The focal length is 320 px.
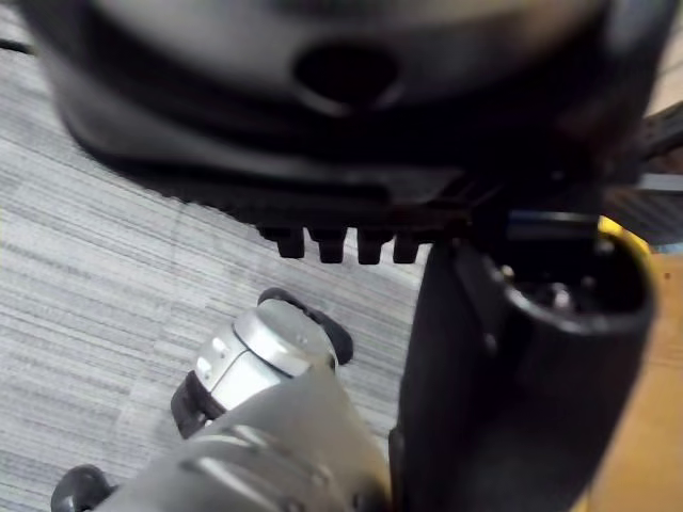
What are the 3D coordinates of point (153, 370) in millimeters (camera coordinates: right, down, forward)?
(-338, 160, 536)

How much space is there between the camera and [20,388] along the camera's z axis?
0.489 metres

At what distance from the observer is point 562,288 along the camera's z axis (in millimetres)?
57

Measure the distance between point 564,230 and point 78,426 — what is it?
0.704 meters

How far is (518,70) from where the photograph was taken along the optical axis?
41mm

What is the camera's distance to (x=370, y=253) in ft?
0.439

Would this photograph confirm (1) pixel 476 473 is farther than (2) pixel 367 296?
No

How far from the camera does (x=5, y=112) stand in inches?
19.24

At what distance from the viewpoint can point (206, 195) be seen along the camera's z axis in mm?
63

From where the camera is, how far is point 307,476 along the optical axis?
0.092 meters

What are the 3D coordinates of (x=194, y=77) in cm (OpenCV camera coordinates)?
(-2.3, -2.9, 4.6)

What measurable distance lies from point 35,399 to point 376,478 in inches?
25.42

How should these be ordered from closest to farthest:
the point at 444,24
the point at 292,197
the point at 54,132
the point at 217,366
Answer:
the point at 444,24 < the point at 292,197 < the point at 217,366 < the point at 54,132

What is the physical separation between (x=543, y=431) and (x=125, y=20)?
83 mm

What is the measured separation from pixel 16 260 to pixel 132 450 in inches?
13.87

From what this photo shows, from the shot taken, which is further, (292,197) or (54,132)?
(54,132)

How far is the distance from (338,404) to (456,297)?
0.114 meters

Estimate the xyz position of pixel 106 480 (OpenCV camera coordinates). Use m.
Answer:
(-0.363, 0.299, 0.462)

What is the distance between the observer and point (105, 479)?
0.464m

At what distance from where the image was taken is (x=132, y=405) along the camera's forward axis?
1.731ft

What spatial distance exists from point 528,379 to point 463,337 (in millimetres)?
13

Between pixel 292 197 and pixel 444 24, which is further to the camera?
pixel 292 197

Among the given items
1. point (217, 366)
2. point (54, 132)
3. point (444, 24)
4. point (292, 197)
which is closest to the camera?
point (444, 24)
